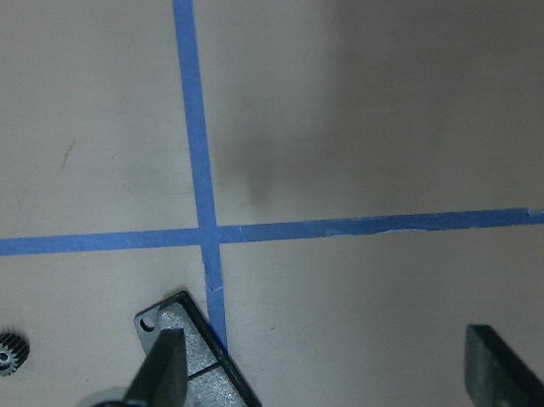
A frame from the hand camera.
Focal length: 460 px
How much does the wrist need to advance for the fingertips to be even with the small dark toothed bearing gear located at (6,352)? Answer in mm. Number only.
88
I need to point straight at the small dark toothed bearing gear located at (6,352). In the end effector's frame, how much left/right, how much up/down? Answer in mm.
170 to the left, 54 down
